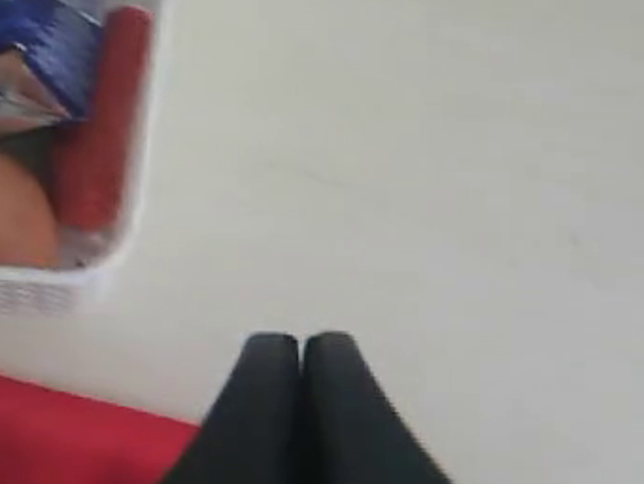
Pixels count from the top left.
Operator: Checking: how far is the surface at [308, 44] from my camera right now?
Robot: About 395 millimetres.
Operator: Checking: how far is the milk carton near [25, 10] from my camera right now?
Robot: About 302 millimetres.
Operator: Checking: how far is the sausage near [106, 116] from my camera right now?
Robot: About 327 millimetres.
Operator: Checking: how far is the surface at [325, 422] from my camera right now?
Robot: About 95 millimetres.
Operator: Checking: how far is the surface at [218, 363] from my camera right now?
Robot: About 348 millimetres.
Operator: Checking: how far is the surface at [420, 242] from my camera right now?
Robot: About 377 millimetres.
